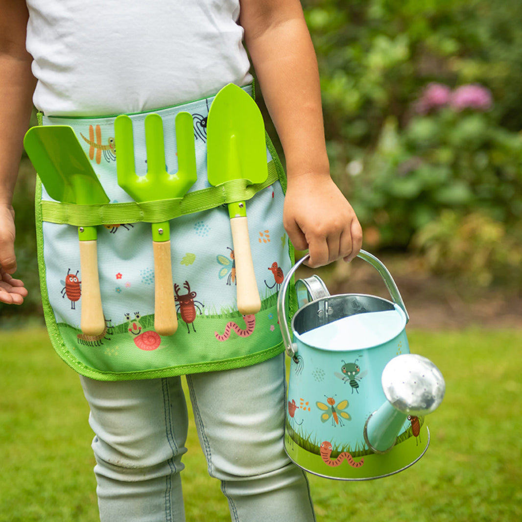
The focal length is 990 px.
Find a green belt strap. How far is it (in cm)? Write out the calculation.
Position in the image: (154, 206)
Opposite edges: (43, 219), (277, 179)
Size in pixels = √((277 − 43)² + (219 − 179)²) = 237 px
Real size ≈ 21.5 cm
Distance = focal length × real size ÷ size in pixels = 990 × 21.5 ÷ 237 = 89.8 cm
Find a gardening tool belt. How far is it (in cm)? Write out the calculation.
Position in the image: (134, 263)
Opposite edges: (94, 119), (211, 369)
Size in pixels = √((211 − 94)² + (369 − 119)²) = 276 px
Real size ≈ 25.4 cm
Distance = focal length × real size ÷ size in pixels = 990 × 25.4 ÷ 276 = 91.1 cm
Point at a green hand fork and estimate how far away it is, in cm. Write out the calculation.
Position in the image: (158, 192)
Opposite edges: (152, 115), (167, 334)
Size in pixels = √((167 − 152)² + (334 − 115)²) = 220 px
Real size ≈ 19.5 cm
Distance = focal length × real size ÷ size in pixels = 990 × 19.5 ÷ 220 = 87.8 cm
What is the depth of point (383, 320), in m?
0.88
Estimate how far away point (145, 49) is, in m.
0.88
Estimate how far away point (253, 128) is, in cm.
90.1
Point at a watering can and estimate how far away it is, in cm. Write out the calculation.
Position in the image: (354, 381)
Opposite edges: (308, 256), (372, 477)
Size in pixels = √((372 − 308)² + (477 − 256)²) = 230 px
Real size ≈ 19.8 cm
Distance = focal length × real size ÷ size in pixels = 990 × 19.8 ÷ 230 = 85.2 cm
